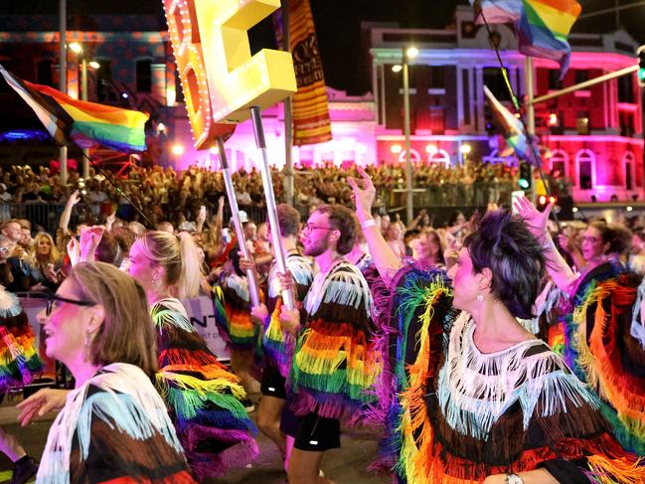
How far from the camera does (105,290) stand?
243 centimetres

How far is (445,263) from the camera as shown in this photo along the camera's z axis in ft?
28.1

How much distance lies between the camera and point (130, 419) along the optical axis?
222 cm

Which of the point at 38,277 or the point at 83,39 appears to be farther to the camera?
the point at 83,39

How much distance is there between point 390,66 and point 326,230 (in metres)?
38.0

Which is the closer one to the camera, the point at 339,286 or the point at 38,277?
the point at 339,286

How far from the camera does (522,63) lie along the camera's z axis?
43594 mm

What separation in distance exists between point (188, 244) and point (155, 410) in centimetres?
231

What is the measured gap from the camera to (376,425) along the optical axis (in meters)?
3.95

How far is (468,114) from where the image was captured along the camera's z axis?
1676 inches

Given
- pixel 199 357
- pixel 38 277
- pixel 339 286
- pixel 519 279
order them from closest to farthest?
pixel 519 279
pixel 199 357
pixel 339 286
pixel 38 277

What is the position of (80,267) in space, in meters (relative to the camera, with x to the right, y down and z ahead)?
(-0.83, 0.09, 2.50)

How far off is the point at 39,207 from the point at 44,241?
528 centimetres

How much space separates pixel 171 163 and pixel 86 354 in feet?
105

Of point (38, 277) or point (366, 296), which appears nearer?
point (366, 296)

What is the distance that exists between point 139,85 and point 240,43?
106 feet

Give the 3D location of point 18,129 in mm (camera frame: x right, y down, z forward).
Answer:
(-13466, -4973, 32281)

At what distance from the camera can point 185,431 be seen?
371cm

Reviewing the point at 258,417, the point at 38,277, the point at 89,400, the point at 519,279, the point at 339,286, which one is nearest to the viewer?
the point at 89,400

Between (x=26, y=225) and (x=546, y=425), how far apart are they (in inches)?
375

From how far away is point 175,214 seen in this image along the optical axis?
54.9ft

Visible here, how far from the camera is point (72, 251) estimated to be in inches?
190

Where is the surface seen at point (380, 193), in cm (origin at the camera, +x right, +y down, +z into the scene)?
(176, -148, 2222)
